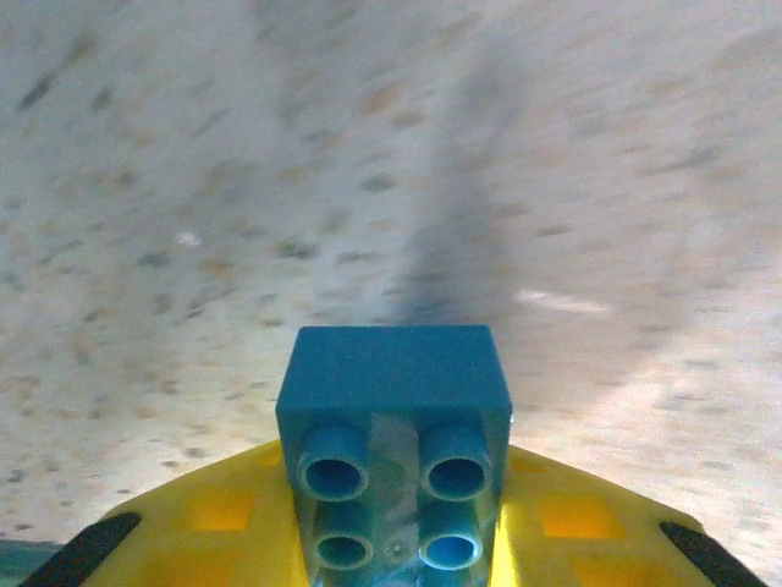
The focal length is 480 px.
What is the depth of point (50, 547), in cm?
11.3
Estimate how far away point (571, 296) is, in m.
0.089
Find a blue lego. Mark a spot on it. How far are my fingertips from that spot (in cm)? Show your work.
Where the fingertips would meet: pixel (397, 467), depth ≈ 9.3 cm
Blue lego: pixel (395, 412), depth ≈ 6.5 cm
Forward = object depth - fingertip depth = 6.5 - 9.3 = -2.8 cm
Right of the fingertips ≈ -0.1 cm
Down from the fingertips ≈ -1.8 cm
Total distance = √(forward² + right² + down²) = √((-2.8)² + (-0.1)² + (-1.8)²) = 3.3 cm
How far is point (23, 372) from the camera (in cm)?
8.9
